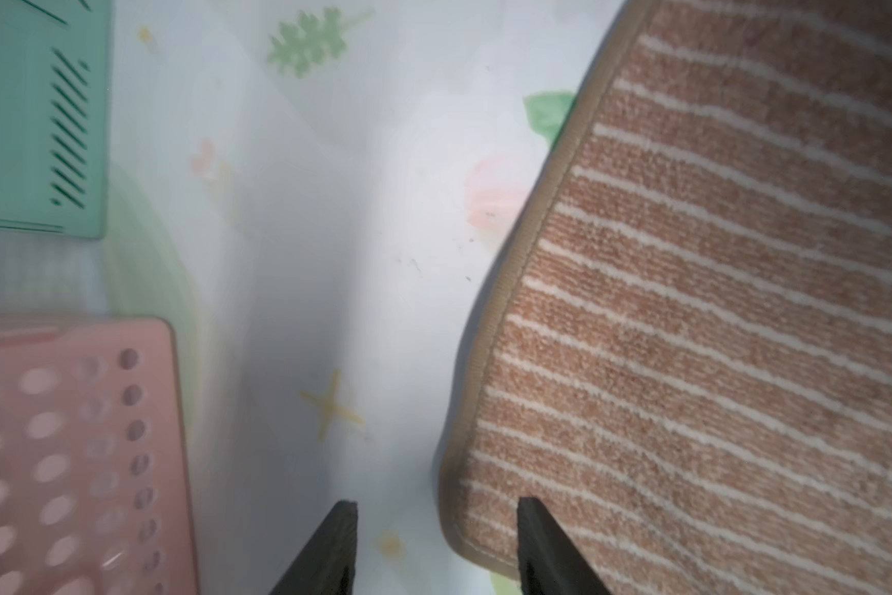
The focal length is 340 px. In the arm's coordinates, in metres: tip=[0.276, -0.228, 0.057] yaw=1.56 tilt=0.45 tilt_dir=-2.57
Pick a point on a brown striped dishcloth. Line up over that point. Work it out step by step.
Brown striped dishcloth: pixel (702, 388)
Where the gripper would land: (468, 425)
Error right in the picture: about 0.080 m
Error up in the picture: about 0.021 m
Picture right, in the arm's axes = (cos(yaw), sin(yaw)) = (cos(1.56), sin(1.56)) = (0.011, 1.000)
Picture up, in the arm's axes = (-sin(yaw), cos(yaw)) = (-1.000, 0.011)
Move = error right * picture right + error up * picture up = 0.080 * (0.011, 1.000) + 0.021 * (-1.000, 0.011) = (-0.020, 0.080) m
Goal = tip + move = (0.276, -0.228) + (-0.020, 0.080) = (0.256, -0.148) m
Distance to move = sqrt((-0.020)^2 + 0.080^2) = 0.082 m
Lined up before the move (within 0.02 m)? 0.082 >= 0.02, so no
